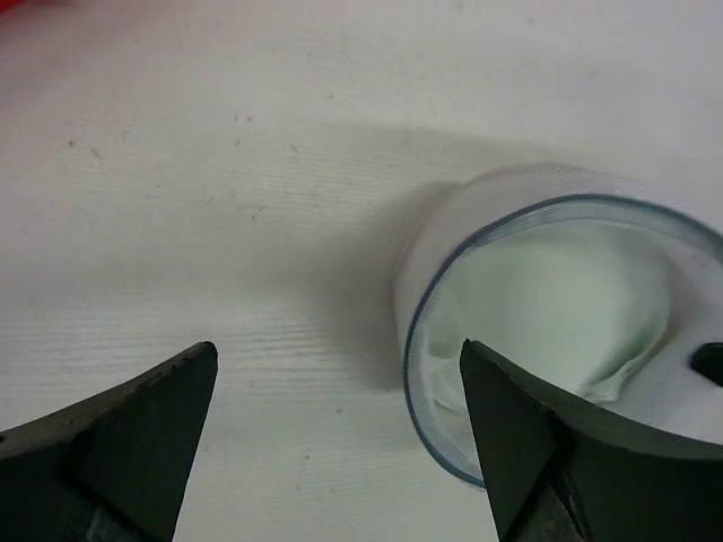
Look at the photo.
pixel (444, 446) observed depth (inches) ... 7.7
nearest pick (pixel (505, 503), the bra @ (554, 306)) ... pixel (505, 503)
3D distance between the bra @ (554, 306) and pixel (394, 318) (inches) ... 4.4
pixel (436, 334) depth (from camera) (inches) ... 9.1
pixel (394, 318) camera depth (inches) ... 11.9
